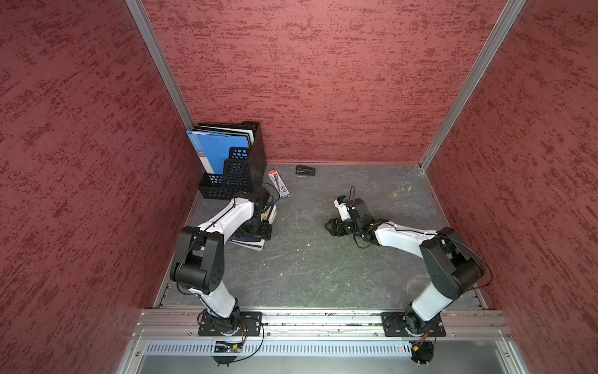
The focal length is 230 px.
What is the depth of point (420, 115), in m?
1.03
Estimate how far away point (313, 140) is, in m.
1.14
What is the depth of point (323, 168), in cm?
121.6
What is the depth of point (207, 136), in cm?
89.8
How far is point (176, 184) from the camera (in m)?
0.98
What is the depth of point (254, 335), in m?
0.73
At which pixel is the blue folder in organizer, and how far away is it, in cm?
(213, 149), 94.0 cm
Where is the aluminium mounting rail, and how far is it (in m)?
(298, 325), 0.768 m
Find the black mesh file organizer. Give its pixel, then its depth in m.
(245, 167), 0.875 m
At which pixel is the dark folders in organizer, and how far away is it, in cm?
(218, 128), 93.4 cm
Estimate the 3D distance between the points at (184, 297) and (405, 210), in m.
0.98
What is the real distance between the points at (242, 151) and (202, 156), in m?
0.20
